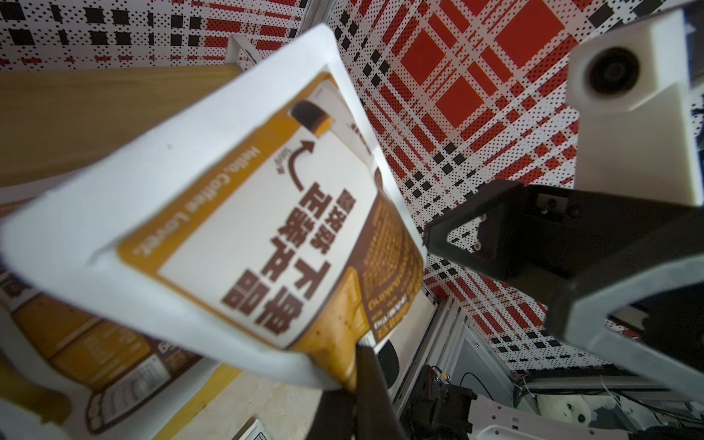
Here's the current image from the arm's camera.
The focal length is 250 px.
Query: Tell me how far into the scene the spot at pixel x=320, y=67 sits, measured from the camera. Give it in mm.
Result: roughly 87 mm
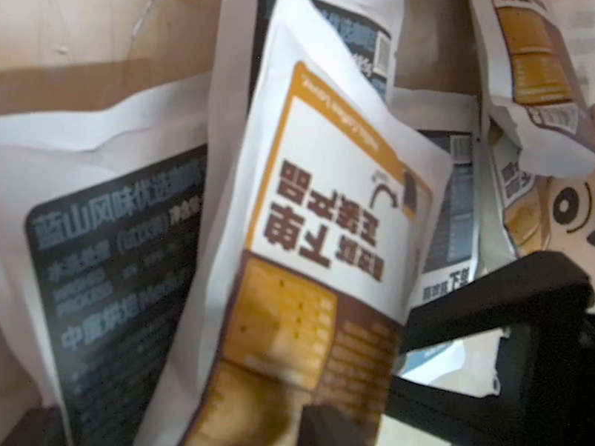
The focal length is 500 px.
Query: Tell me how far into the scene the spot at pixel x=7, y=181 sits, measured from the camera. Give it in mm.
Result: roughly 87 mm
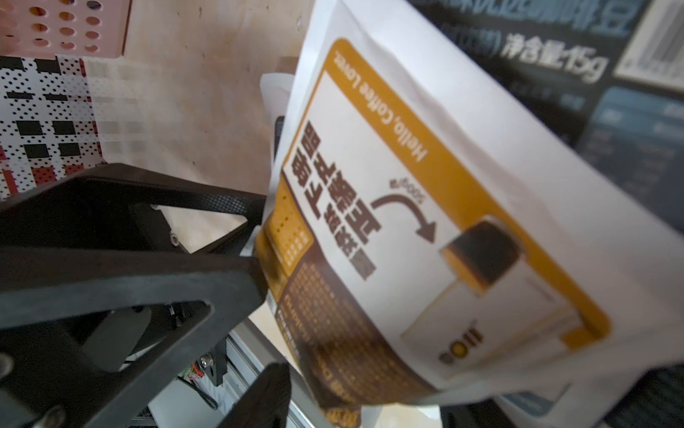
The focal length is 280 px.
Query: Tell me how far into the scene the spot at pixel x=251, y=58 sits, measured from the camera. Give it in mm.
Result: roughly 155 mm
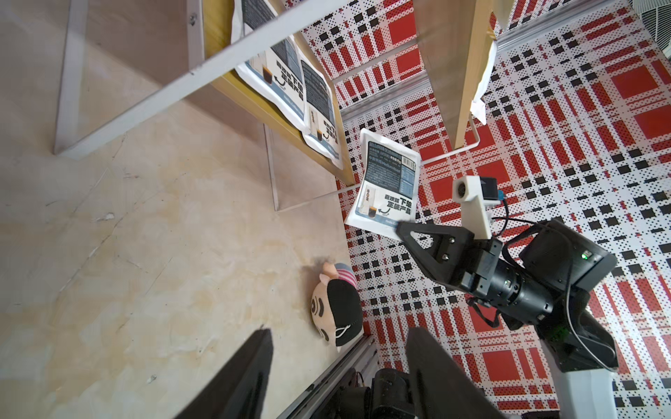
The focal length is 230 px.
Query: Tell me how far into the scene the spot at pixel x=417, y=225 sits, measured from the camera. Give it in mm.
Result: roughly 297 mm
